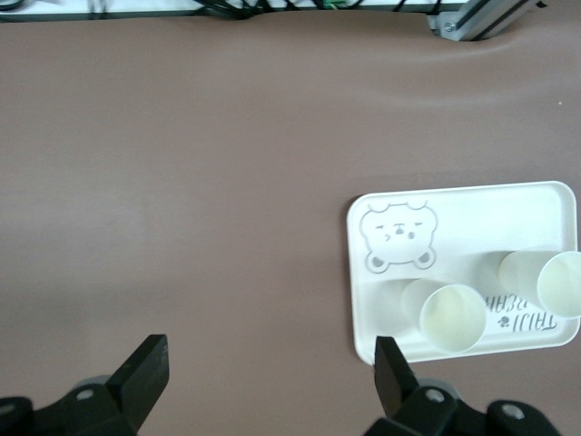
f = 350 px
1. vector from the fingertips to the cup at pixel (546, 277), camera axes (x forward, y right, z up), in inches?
9.7, 12.1, -0.1
